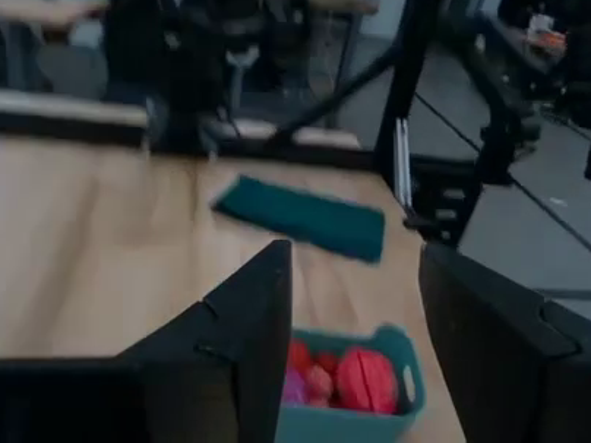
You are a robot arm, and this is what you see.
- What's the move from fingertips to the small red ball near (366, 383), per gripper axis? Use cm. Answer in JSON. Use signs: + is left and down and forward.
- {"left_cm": -2.9, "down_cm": 21.0, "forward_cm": 19.0}
